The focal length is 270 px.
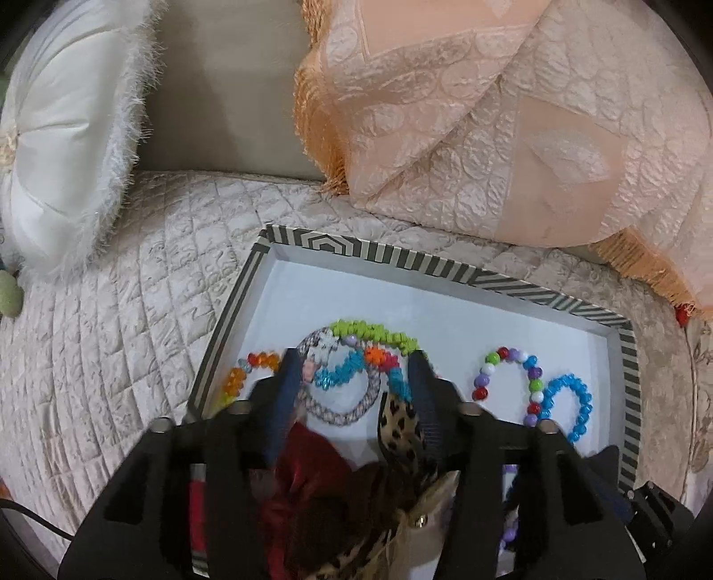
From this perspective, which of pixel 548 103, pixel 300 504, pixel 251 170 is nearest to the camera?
pixel 300 504

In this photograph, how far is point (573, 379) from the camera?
160mm

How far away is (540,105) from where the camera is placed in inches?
5.27

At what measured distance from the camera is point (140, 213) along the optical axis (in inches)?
9.30

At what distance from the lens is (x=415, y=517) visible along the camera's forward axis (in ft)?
0.35

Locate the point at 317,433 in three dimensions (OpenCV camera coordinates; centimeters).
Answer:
(-2.1, 8.1, 14.3)

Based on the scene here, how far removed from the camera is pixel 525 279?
0.709 ft

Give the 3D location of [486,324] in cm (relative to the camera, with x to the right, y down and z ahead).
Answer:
(9.9, 2.3, 18.6)

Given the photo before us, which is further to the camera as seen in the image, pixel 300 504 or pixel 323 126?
pixel 323 126

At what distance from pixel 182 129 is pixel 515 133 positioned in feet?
1.14

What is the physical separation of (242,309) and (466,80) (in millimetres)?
210

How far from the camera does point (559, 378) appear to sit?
16.2 cm

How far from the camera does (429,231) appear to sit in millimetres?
236

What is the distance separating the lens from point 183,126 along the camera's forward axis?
237mm

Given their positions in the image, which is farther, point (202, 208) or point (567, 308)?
point (202, 208)

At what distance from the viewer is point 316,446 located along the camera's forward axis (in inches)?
5.31

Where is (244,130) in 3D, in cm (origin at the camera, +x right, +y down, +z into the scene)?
(-11.8, -17.6, 24.4)

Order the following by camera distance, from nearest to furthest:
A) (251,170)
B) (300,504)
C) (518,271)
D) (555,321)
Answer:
(300,504), (555,321), (518,271), (251,170)

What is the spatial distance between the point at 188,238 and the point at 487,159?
0.27m

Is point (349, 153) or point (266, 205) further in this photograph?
point (266, 205)

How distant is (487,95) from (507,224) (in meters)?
0.11

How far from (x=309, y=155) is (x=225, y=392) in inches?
7.02

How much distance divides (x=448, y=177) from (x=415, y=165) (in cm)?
2.9
